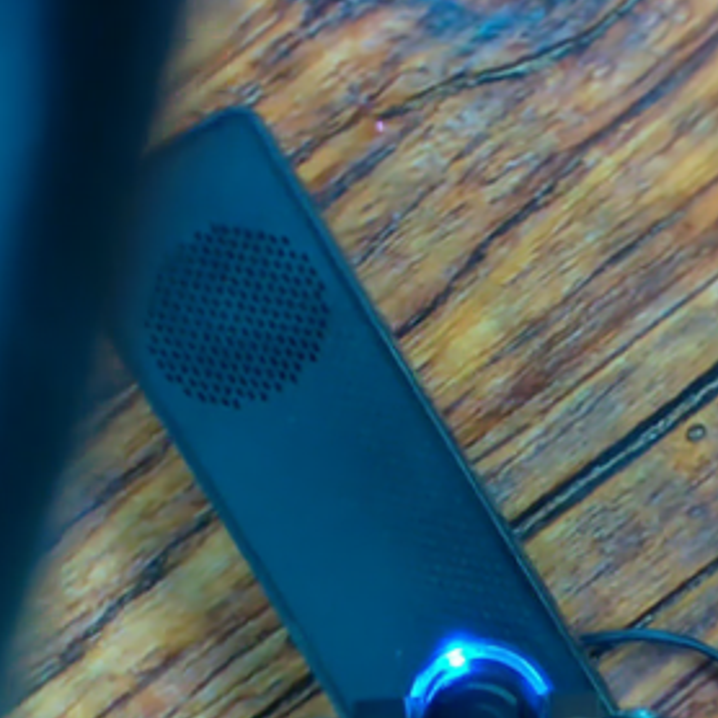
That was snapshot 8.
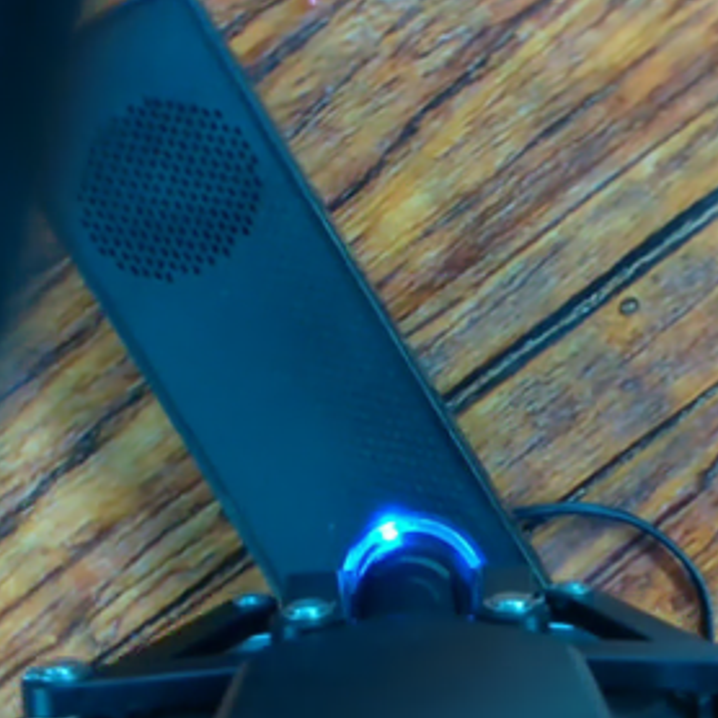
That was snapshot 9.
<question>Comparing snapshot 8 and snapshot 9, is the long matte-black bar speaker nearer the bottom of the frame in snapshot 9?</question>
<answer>no</answer>
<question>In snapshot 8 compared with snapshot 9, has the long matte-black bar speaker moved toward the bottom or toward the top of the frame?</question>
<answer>toward the bottom</answer>
